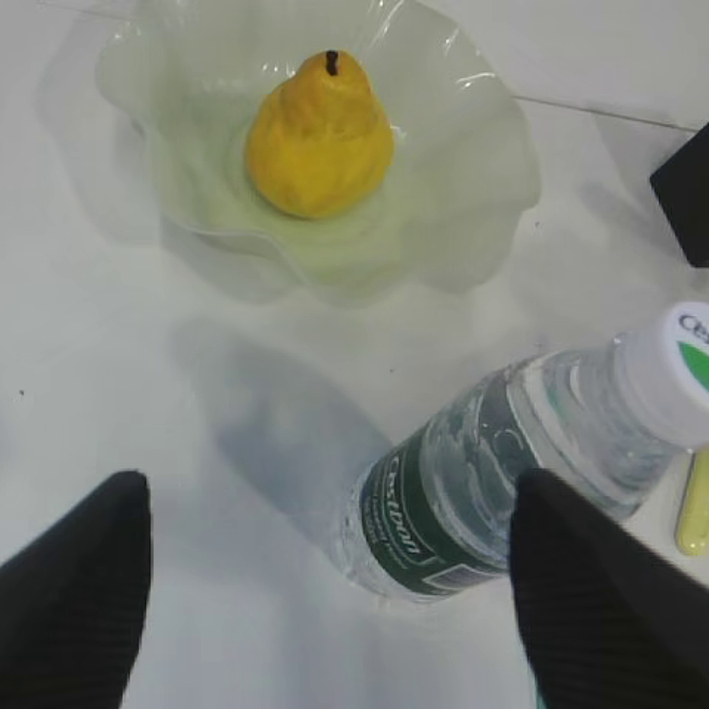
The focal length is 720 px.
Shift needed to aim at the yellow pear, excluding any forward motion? left: 0.1in, then up: 1.3in
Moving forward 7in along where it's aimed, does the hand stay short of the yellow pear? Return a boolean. true
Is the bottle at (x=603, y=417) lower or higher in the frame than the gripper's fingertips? higher
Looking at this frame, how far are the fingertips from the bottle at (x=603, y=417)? 3.7in
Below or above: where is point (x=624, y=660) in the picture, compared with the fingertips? below
